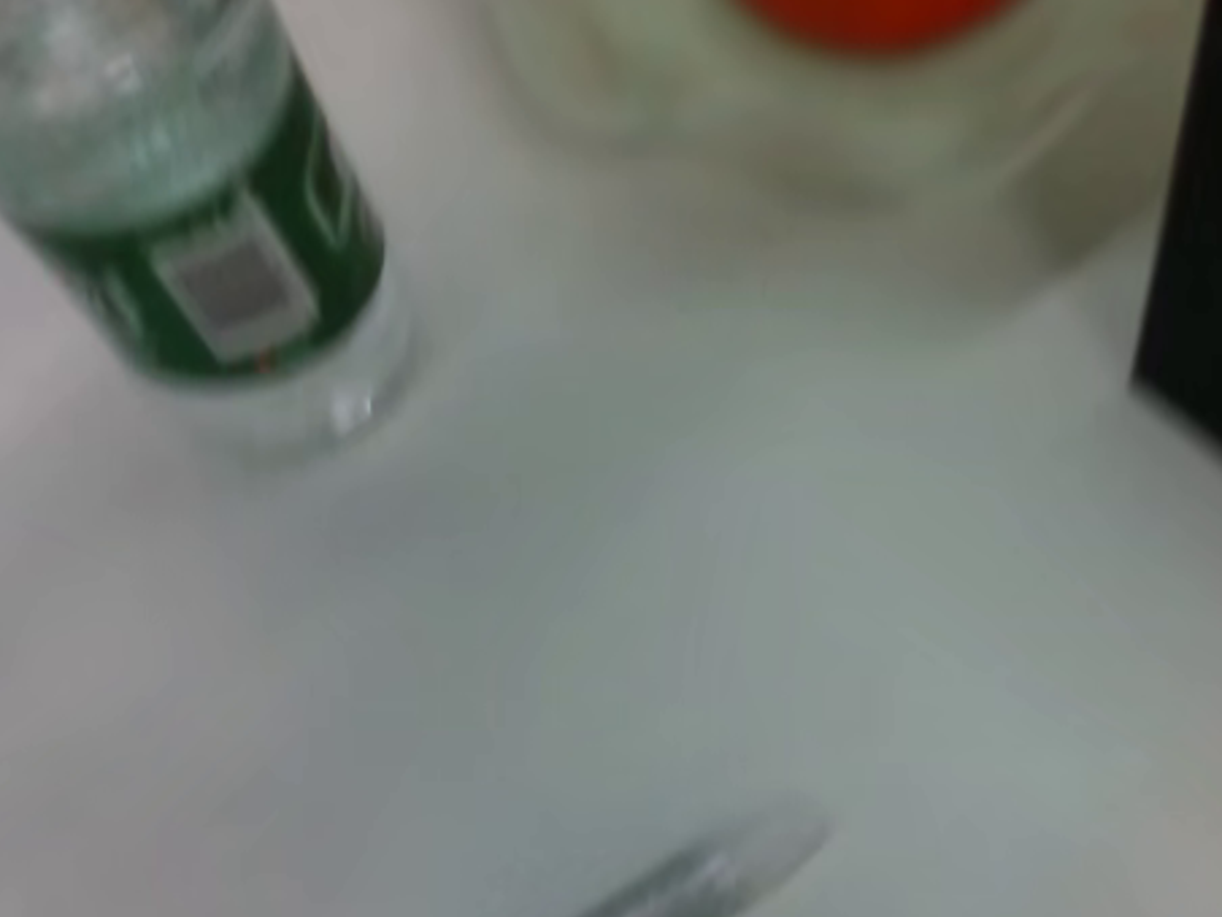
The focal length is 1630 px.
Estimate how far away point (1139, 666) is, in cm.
31.3
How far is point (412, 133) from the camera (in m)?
0.376
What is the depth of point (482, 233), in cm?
36.3
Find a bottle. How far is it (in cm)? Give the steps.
Position in the image: (201, 201)
Edge pixels: (49, 263), (328, 127)
Span in pixels = √((328 - 49)² + (263 - 127)²) = 310 px
True span ≈ 5.3 cm
Depth = focal length × true span / span in pixels = 1630 × 5.3 / 310 = 27.9 cm
